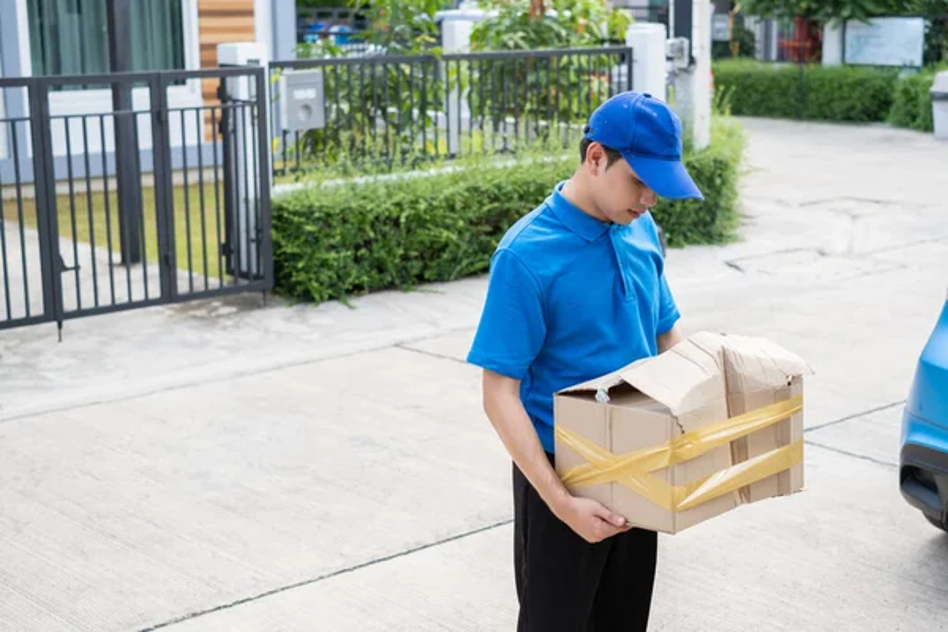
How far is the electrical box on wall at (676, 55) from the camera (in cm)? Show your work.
Edges: (677, 37), (677, 70)
Actual size ≈ 26.9 cm
Apparent size = 70 - 37 = 33 px
Focal length ≈ 1430 px
Distance = focal length * actual size / apparent size = 1430 * 26.9 / 33 = 1165.7 cm
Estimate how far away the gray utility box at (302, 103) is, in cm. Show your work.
Edges: (302, 69), (302, 131)
Actual size ≈ 40.0 cm
Apparent size = 131 - 69 = 62 px
Distance = focal length * actual size / apparent size = 1430 * 40.0 / 62 = 922.6 cm
